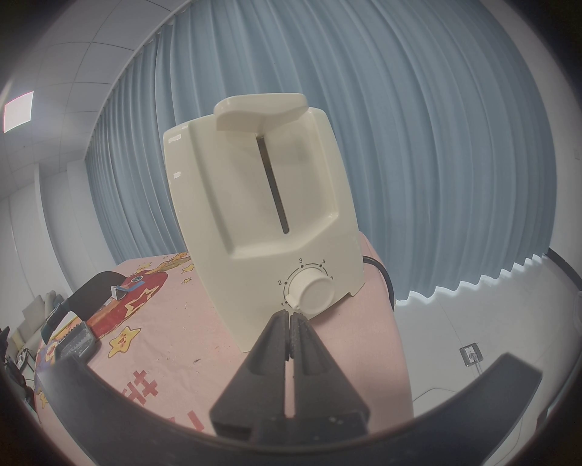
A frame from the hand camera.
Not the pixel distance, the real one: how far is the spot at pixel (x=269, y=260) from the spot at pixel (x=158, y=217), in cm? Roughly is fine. 156 centimeters
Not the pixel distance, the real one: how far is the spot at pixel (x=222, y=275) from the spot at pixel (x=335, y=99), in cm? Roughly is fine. 83 centimeters
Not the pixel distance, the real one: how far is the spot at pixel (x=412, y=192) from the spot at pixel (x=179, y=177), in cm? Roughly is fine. 87 centimeters
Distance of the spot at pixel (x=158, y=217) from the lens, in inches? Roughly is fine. 45 inches
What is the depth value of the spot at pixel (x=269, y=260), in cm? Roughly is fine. 10 centimeters
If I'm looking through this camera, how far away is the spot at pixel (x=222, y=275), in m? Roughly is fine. 0.09 meters
